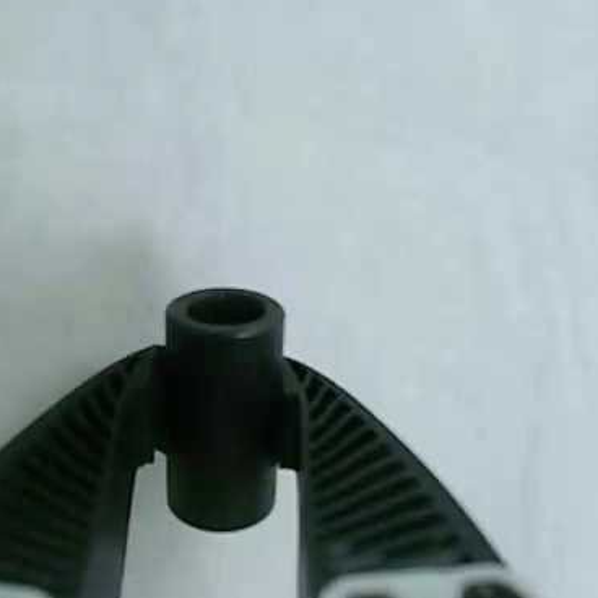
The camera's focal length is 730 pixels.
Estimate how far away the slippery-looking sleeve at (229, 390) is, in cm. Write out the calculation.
True size ≈ 4.0 cm
Opposite edges: (229, 290), (229, 530)
Size in the image = 530 − 290 = 240 px
Distance = focal length × true size ÷ size in the image = 730 × 4.0 ÷ 240 = 12.2 cm
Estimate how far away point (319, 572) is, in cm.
8.1
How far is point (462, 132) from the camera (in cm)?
16.0
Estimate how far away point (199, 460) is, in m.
0.119
